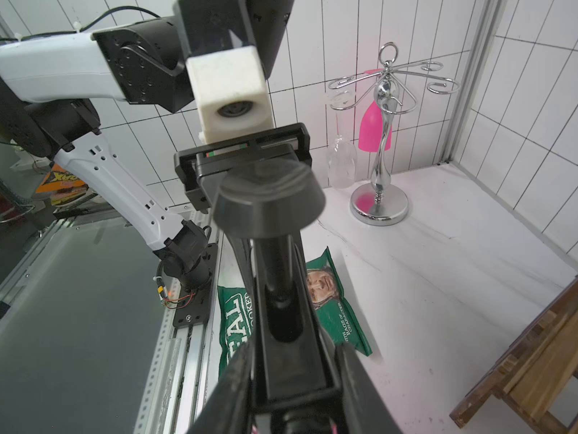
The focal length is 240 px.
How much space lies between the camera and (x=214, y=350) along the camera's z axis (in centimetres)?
45.4

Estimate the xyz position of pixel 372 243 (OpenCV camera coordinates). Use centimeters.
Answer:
(19.9, 6.0, 57.4)

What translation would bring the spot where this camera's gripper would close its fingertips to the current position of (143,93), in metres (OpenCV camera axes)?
(-0.156, -0.173, 0.165)

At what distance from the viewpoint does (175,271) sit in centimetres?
49.2

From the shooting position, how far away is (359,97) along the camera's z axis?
0.65 m

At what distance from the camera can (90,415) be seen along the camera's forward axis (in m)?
0.41

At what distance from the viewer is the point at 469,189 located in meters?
0.66

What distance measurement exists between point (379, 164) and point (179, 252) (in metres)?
0.47

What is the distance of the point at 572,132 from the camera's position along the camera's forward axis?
45.4 cm

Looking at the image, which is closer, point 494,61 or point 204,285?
point 204,285

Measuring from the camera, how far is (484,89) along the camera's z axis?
63.2 cm

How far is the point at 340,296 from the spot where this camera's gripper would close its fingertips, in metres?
0.36

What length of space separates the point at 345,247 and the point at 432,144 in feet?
1.59

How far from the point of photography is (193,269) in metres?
0.51

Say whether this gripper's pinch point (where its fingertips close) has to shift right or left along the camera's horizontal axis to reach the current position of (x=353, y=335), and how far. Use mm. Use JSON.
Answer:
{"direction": "right", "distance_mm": 102}

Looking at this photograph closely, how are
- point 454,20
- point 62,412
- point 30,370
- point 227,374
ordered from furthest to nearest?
point 454,20, point 30,370, point 62,412, point 227,374

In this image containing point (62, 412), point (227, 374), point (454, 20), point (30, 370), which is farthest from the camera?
point (454, 20)

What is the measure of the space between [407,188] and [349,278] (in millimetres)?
347

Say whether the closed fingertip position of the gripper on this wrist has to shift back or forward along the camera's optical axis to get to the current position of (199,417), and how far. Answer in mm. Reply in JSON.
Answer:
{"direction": "back", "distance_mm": 33}

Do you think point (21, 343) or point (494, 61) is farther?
point (494, 61)

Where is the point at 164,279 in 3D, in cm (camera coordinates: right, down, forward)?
(-30.0, 13.9, 59.2)

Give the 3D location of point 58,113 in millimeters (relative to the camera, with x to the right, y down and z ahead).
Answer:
(-304, -128, 327)

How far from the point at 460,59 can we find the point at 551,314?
638 mm

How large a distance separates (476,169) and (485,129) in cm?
10.7

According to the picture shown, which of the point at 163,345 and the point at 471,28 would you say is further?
the point at 471,28

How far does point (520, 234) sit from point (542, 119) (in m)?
0.23

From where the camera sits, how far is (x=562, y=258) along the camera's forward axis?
1.538ft
